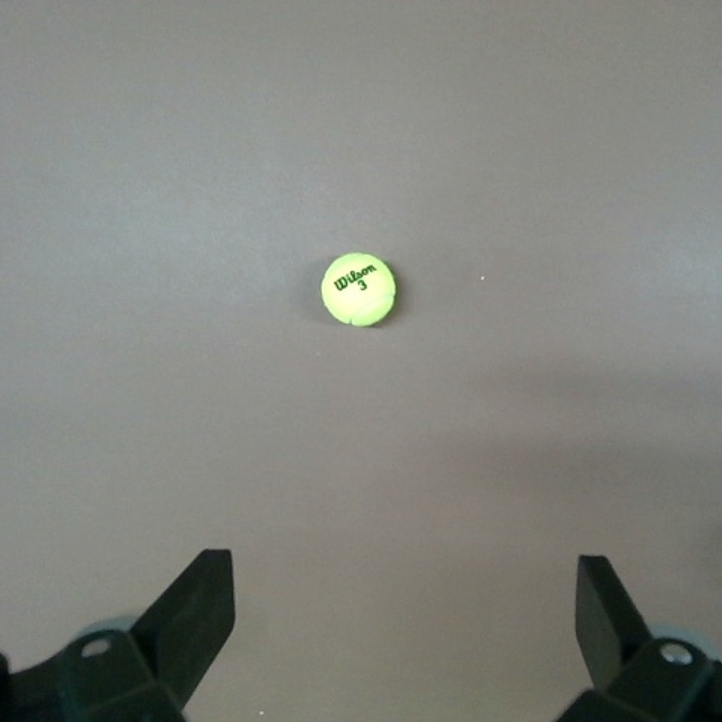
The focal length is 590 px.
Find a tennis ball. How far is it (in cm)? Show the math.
Position in the image: (358, 289)
Endpoints: (322, 289), (394, 289)
Size in pixels = 394 - 322 = 72 px
True size ≈ 6.6 cm
Distance from the camera = focal length · true size / size in pixels = 590 · 6.6 / 72 = 54.1 cm
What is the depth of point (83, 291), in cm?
57.7
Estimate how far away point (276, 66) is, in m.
0.560
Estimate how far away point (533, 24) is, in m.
0.564
